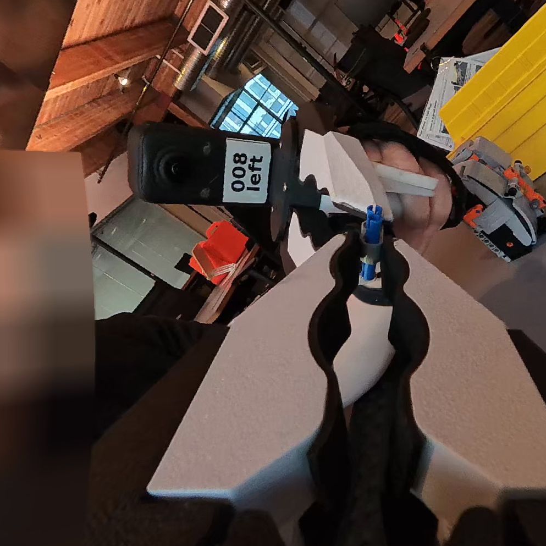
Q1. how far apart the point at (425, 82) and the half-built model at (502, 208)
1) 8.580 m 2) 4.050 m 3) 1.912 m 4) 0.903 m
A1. 3

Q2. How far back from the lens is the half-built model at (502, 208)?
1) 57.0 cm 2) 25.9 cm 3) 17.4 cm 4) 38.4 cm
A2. 4

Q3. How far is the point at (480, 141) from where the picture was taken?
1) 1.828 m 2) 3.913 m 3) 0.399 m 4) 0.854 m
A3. 3

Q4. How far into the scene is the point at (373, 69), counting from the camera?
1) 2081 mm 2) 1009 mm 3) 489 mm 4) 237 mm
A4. 1

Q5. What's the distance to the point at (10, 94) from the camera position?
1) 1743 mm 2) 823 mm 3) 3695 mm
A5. 3

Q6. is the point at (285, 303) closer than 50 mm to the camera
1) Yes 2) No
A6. 2

